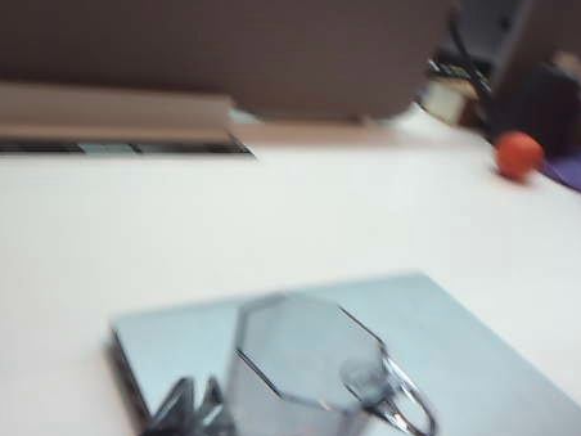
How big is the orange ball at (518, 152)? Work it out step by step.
True span ≈ 9.0 cm
Edges: (518, 131), (518, 183)
Span in pixels = 183 − 131 = 52 px
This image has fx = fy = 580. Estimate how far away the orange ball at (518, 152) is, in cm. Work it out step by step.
Depth = focal length × true span ÷ span in pixels = 580 × 9.0 ÷ 52 = 100.4 cm
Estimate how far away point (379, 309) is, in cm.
51.7
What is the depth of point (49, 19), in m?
0.74
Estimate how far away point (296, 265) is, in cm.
59.4
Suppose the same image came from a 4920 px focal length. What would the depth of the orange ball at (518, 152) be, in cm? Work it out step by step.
Depth = focal length × true span ÷ span in pixels = 4920 × 9.0 ÷ 52 = 851.5 cm
